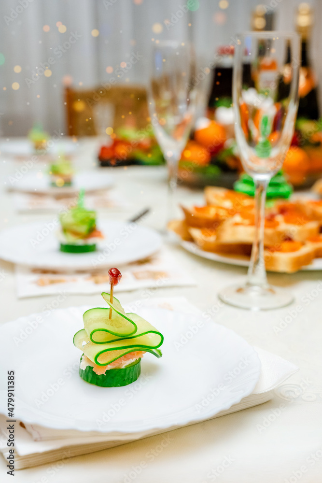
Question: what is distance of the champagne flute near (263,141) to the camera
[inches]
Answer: 24.9

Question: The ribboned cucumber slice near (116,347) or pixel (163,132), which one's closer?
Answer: ribboned cucumber slice near (116,347)

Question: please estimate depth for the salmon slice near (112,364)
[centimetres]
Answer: 48.9

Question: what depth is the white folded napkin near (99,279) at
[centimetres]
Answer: 68.9

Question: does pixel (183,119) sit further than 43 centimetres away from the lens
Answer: yes

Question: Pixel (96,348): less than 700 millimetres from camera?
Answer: yes

